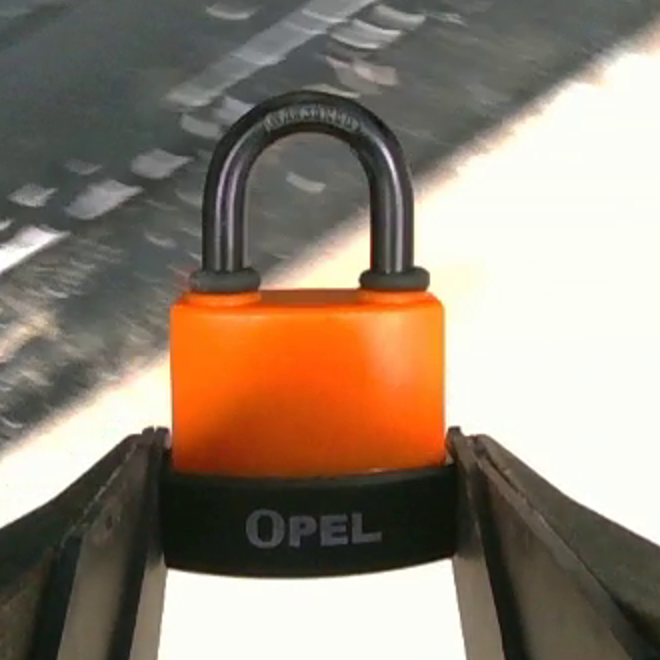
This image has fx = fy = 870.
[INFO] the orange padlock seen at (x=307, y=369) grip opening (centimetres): 3.6
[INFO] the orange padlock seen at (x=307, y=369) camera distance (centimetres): 12.6
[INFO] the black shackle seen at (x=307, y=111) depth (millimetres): 130
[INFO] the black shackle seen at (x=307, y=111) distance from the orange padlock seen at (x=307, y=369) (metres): 0.038
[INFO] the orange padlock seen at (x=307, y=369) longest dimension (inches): 2.2
